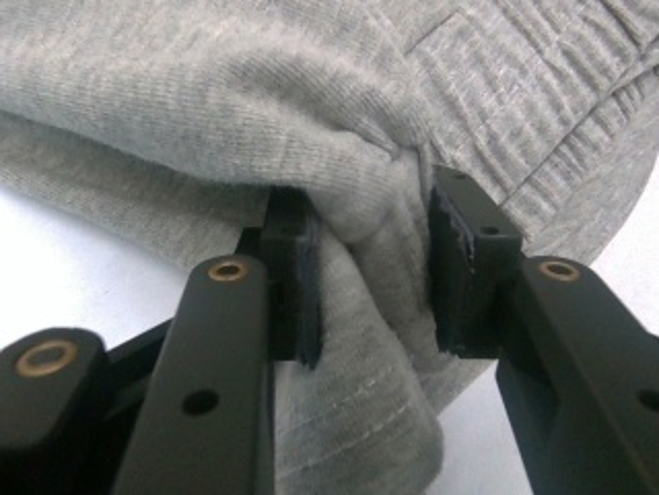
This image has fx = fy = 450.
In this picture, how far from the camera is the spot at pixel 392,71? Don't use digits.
Four inches.
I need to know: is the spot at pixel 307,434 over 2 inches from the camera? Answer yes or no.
Yes.
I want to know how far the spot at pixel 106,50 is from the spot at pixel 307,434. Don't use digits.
Three inches.
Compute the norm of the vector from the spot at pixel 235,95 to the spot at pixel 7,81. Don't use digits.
Two inches.
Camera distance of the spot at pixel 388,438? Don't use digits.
Three inches.
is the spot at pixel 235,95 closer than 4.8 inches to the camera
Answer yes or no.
Yes.
